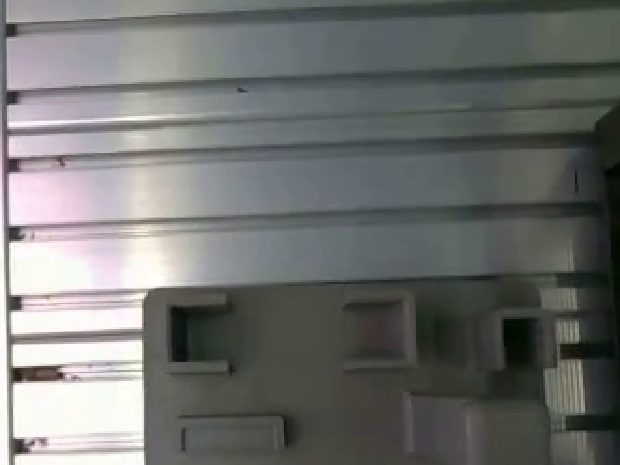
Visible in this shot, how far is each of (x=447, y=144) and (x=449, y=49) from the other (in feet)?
0.183

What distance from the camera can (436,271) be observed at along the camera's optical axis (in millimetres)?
420

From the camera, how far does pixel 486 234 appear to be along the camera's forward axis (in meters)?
0.427

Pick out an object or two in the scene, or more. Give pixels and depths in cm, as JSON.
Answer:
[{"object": "flat gray plastic tray", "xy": [350, 411], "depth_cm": 39.5}, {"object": "ribbed aluminium bench", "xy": [294, 56], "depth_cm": 43.9}]

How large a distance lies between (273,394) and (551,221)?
0.184m

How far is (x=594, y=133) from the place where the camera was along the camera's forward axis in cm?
43.1

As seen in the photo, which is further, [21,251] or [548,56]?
[548,56]

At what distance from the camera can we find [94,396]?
39.1 cm

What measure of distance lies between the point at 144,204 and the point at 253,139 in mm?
72

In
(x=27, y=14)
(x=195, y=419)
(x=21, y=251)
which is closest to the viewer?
(x=195, y=419)

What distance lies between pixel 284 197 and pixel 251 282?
0.052 meters

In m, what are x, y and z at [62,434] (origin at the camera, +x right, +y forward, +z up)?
(-0.136, 0.386, -0.110)

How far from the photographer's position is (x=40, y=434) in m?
0.385

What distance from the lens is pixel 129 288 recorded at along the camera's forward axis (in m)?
0.405

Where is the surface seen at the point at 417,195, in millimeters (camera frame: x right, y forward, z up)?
(59, 428, 20)

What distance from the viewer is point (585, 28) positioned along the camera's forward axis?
1.493 feet

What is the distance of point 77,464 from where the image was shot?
38.3cm

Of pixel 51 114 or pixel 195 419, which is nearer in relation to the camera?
pixel 195 419
